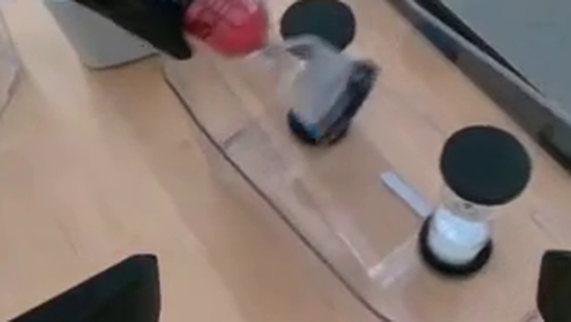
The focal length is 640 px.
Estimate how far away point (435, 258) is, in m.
0.401
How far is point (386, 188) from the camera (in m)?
0.440
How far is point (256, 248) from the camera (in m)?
0.420
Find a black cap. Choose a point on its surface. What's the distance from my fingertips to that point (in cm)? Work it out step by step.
Where the fingertips would meet: pixel (360, 283), depth: about 10.9 cm
Black cap: pixel (484, 161), depth: about 32.8 cm
Forward = object depth - fingertip depth = 32.8 - 10.9 = 21.9 cm
Right of the fingertips: about 8.6 cm
Down from the fingertips: about -2.6 cm
Straight-line distance = sqrt(forward^2 + right^2 + down^2) = sqrt(21.9^2 + 8.6^2 + (-2.6)^2) = 23.7 cm
